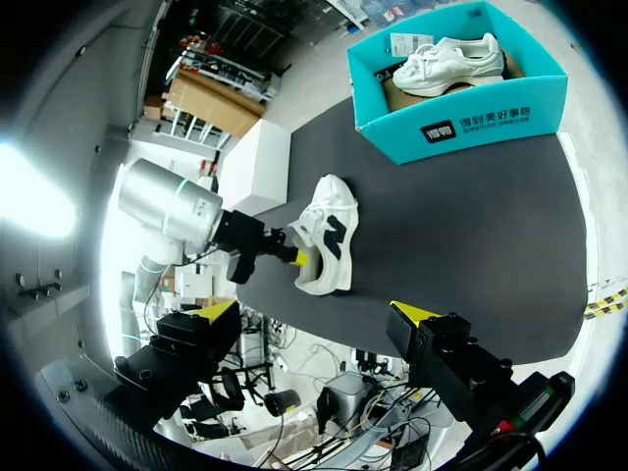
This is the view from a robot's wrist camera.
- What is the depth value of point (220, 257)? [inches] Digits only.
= 131.1
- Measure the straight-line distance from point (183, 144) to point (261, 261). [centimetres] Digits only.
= 490.5
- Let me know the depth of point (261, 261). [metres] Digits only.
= 0.778
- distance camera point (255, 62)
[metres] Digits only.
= 2.637
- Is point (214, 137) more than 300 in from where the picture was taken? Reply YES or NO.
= NO
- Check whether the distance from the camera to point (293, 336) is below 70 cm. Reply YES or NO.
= NO
